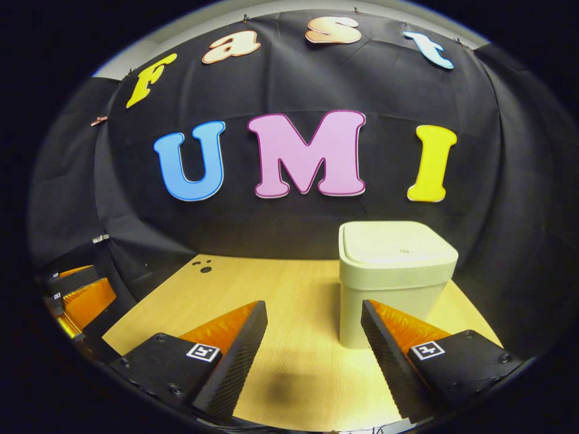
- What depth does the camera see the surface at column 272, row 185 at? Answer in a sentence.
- The camera depth at the surface at column 272, row 185 is 619mm.
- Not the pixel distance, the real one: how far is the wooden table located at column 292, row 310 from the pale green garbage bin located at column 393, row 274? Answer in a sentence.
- Between the wooden table located at column 292, row 310 and the pale green garbage bin located at column 393, row 274, the distance is 380mm.
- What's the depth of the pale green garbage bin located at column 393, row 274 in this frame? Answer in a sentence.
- The pale green garbage bin located at column 393, row 274 appears at a camera distance of 229mm.
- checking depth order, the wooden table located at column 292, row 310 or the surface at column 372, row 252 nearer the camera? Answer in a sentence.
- Looking at the wooden table located at column 292, row 310 and the surface at column 372, row 252, the camera sits closer to the surface at column 372, row 252.
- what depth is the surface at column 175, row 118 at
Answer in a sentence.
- The camera sees the surface at column 175, row 118 at a depth of 519mm.
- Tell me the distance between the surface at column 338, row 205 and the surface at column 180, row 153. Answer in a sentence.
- The distance from the surface at column 338, row 205 to the surface at column 180, row 153 is 601mm.
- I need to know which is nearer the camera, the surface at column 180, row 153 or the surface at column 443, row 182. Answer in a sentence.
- Out of the surface at column 180, row 153 and the surface at column 443, row 182, closest to the camera is the surface at column 443, row 182.
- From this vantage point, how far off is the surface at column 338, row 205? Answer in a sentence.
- The surface at column 338, row 205 appears at a camera distance of 618mm.
